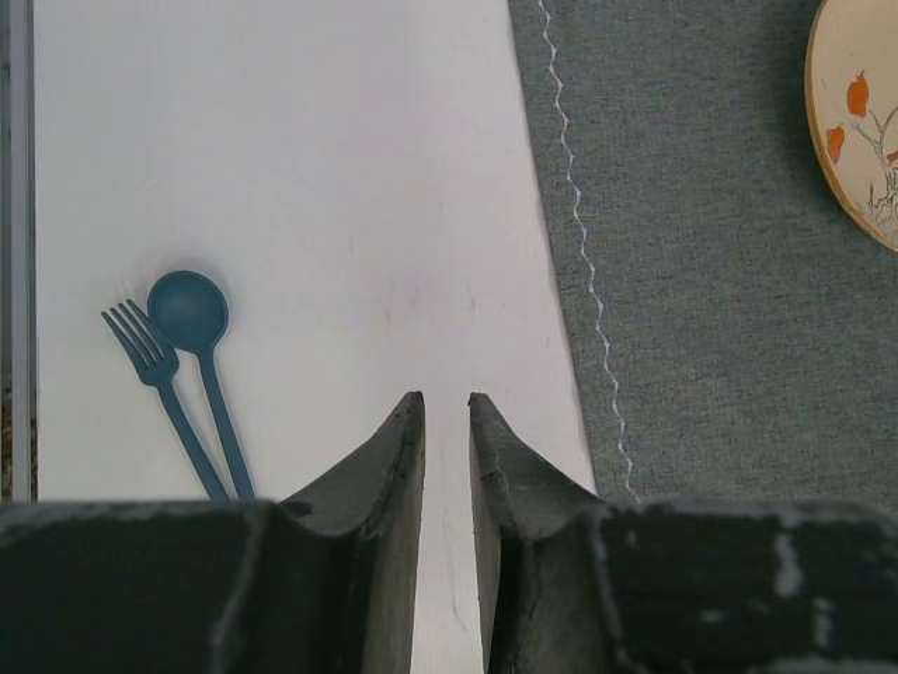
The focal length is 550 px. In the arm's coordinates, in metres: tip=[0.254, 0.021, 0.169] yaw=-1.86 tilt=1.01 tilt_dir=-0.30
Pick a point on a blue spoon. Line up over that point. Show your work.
Blue spoon: at (185, 305)
Where the gripper would land: (446, 408)
Offset right in the image ≈ -0.140 m
Offset up in the image ≈ 0.056 m
Image right, in the arm's axes = (cos(yaw), sin(yaw)) = (cos(-1.86), sin(-1.86)) = (-0.285, -0.958)
Image up, in the arm's axes = (-sin(yaw), cos(yaw)) = (0.958, -0.285)
Move = offset right × image right + offset up × image up = -0.140 × (-0.285, -0.958) + 0.056 × (0.958, -0.285) = (0.094, 0.118) m
New position = tip + move = (0.254, 0.021) + (0.094, 0.118) = (0.348, 0.139) m
Length of the move = √(0.094² + 0.118²) = 0.151 m
Lined up before the move (within 0.02 m)? 0.151 ≥ 0.02, so no
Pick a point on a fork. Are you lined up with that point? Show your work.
Fork: at (155, 358)
Where the gripper would land: (446, 408)
Offset right in the image ≈ -0.162 m
Offset up in the image ≈ 0.029 m
Image right, in the arm's axes = (cos(yaw), sin(yaw)) = (cos(-1.86), sin(-1.86)) = (-0.285, -0.958)
Image up, in the arm's axes = (-sin(yaw), cos(yaw)) = (0.958, -0.285)
Move = offset right × image right + offset up × image up = -0.162 × (-0.285, -0.958) + 0.029 × (0.958, -0.285) = (0.074, 0.147) m
New position = tip + move = (0.254, 0.021) + (0.074, 0.147) = (0.328, 0.168) m
Length of the move = √(0.074² + 0.147²) = 0.165 m
Lined up (within 0.02 m)? 0.165 ≥ 0.02, so no
